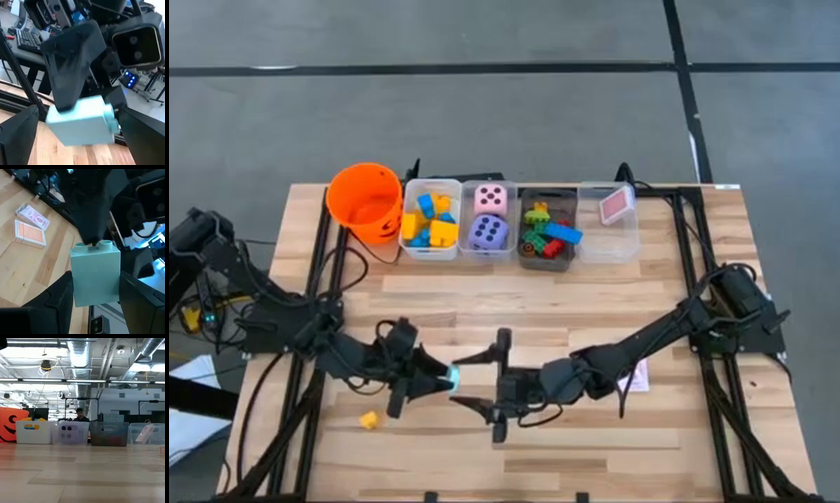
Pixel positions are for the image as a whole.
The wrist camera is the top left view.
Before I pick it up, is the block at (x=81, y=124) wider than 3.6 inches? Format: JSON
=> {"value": false}
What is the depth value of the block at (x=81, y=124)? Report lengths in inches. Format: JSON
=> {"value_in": 3.9}
